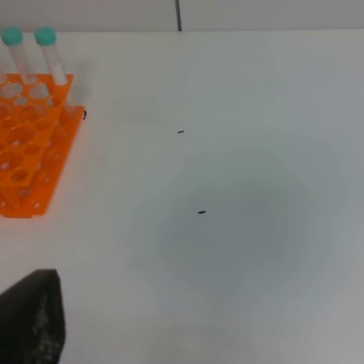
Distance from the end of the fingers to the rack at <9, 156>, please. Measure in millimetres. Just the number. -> 407
